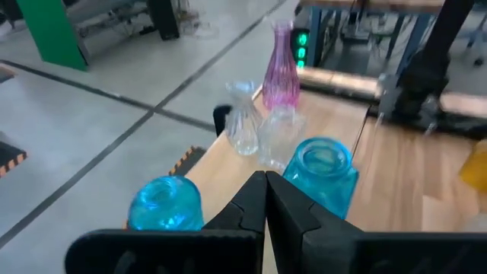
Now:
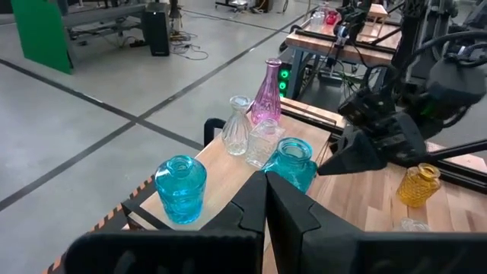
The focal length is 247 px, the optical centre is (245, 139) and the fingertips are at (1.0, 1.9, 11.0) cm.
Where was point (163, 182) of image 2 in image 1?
[143, 217]
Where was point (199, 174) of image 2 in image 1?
[190, 199]
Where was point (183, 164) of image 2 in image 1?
[166, 192]
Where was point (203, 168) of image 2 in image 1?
[195, 189]
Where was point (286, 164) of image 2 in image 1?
[313, 181]
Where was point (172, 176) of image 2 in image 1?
[152, 210]
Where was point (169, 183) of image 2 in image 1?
[150, 218]
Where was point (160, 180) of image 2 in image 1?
[136, 215]
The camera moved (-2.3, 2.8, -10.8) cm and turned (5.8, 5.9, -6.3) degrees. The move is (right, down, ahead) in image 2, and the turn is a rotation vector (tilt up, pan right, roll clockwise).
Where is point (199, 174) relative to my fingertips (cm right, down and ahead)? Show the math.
Match in image 1: (190, 199)
Lens distortion: small
Without the rotation = (190, 199) rotated by (-5.8, -5.9, 6.3) degrees = (152, 220)
Shift in x = 152 - 199 = -47 px
Pixels from centre = 152 - 245 = -93 px
Depth = (focal length · move right - pixels from centre · move ahead) / shift = (247 · (-2.3) - (-93) · (-10.8)) / (-47) = (-568.1 - 1004.4) / (-47) = -1572.5 / (-47) = 33.5 cm
Right of the camera = (x - centre x) · depth / focal length = (199 - 245) · 33.5 / 247 = -6.2 cm
Down from the camera = (y - centre y) · depth / focal length = (174 - 139) · 33.5 / 247 = 4.7 cm
Offset = (right, down, depth) - fingertips = (-6.2, 4.7, 33.5) - (1.0, 1.9, 11.0) = (-7.2, 2.8, 22.5) cm
If I closed now, would that point be between the fingertips? no
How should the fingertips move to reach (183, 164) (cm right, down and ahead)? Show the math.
Match in image 1: (166, 192)
Lens distortion: small
Without the rotation = (166, 192) rotated by (-5.8, -5.9, 6.3) degrees = (127, 210)
Shift in x = 127 - 183 = -56 px
Pixels from centre = 127 - 245 = -118 px
Depth = (focal length · move right - pixels from centre · move ahead) / shift = (247 · (-2.3) - (-118) · (-10.8)) / (-56) = (-568.1 - 1274.4) / (-56) = -1842.5 / (-56) = 32.9 cm
Right of the camera = (x - centre x) · depth / focal length = (183 - 245) · 32.9 / 247 = -8.3 cm
Down from the camera = (y - centre y) · depth / focal length = (164 - 139) · 32.9 / 247 = 3.3 cm
Offset = (right, down, depth) - fingertips = (-8.3, 3.3, 32.9) - (1.0, 1.9, 11.0) = (-9.3, 1.4, 21.9) cm
If I closed now, would that point be between the fingertips? no
